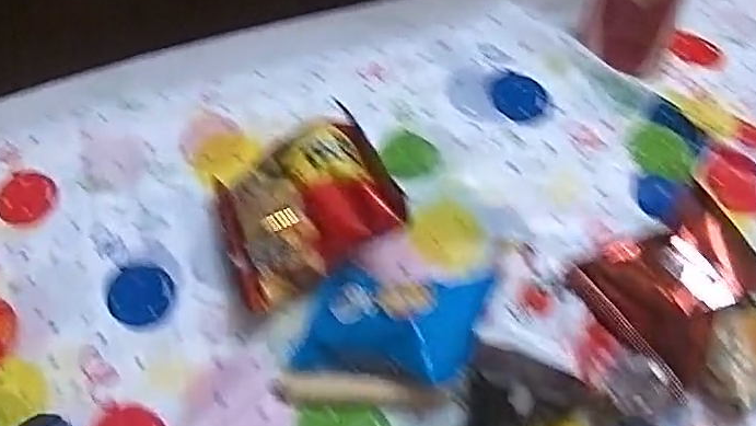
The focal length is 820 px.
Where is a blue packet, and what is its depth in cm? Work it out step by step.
Pixel: (413, 330)
Endpoints: (314, 312), (475, 329)
Span in pixels = √((475 − 314)² + (329 − 312)²) = 162 px
Real span ≈ 7.9 cm
Depth = focal length × real span ÷ span in pixels = 820 × 7.9 ÷ 162 = 40.0 cm
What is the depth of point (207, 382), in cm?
39.2
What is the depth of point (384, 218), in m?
0.39
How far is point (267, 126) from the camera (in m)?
0.51
